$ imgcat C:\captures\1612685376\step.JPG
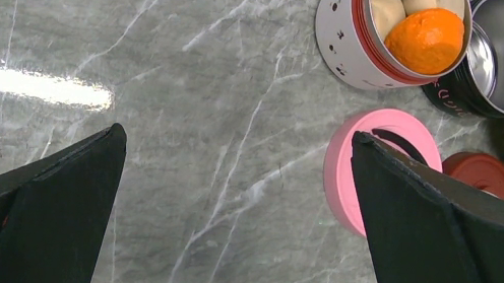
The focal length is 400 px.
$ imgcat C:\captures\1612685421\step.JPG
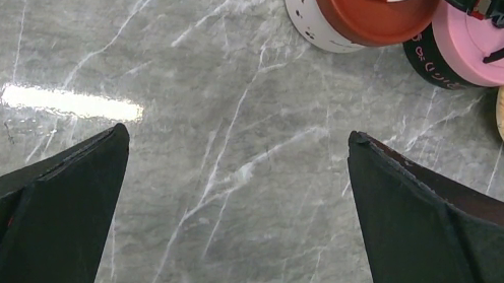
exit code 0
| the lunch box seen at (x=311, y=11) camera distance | 34.5cm. |
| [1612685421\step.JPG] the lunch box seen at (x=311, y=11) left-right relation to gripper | Right. |
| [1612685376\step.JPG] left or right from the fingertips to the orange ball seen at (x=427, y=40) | Right. |
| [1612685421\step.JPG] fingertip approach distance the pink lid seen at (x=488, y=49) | 18.7cm. |
